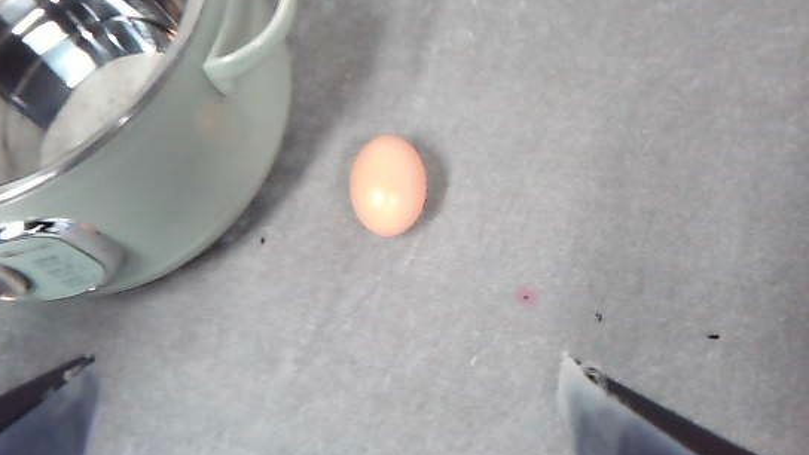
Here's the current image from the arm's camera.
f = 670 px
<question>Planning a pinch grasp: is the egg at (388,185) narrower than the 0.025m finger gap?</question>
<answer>no</answer>
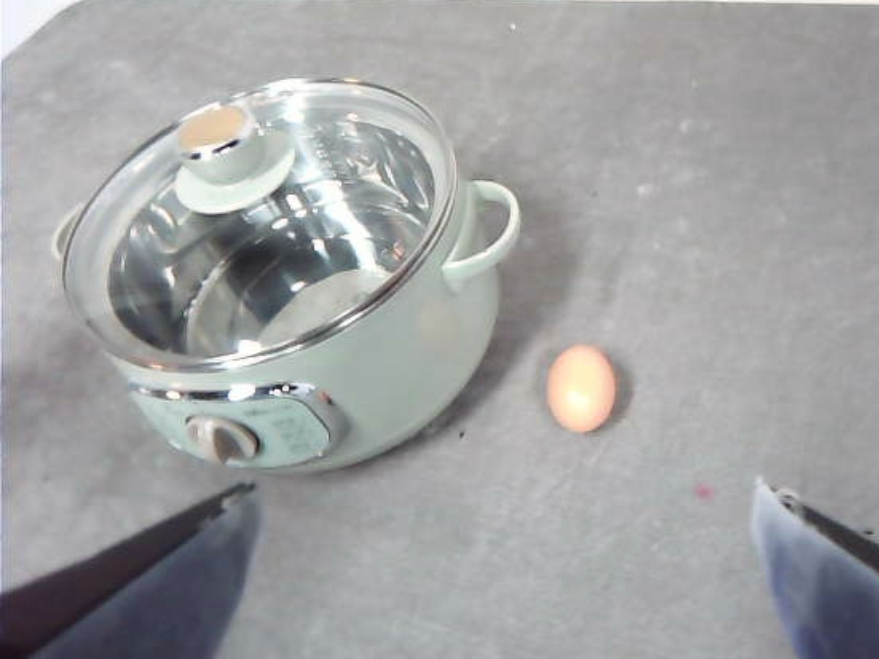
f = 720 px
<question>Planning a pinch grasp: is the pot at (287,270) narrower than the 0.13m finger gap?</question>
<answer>no</answer>
